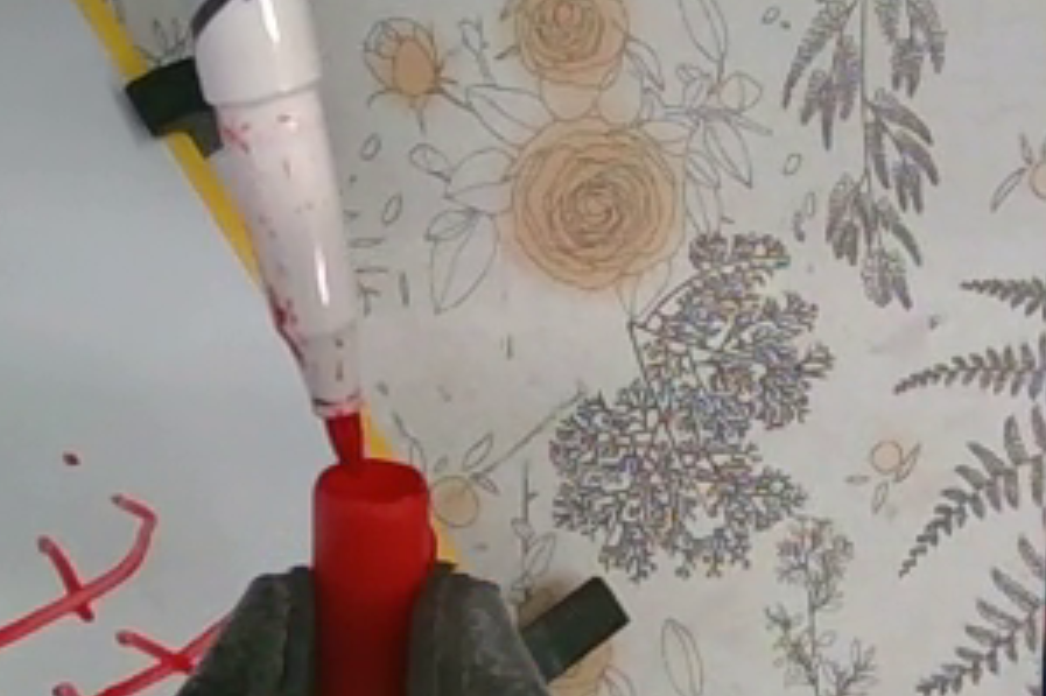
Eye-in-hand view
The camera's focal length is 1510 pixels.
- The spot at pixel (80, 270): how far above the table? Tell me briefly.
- The spot at pixel (80, 270) is 58 millimetres above the table.
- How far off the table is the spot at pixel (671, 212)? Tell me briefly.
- Relative to the table, the height of the spot at pixel (671, 212) is 0 millimetres.
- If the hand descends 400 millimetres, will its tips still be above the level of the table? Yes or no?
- no
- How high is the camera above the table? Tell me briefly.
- The lens's height over the table is 359 millimetres.
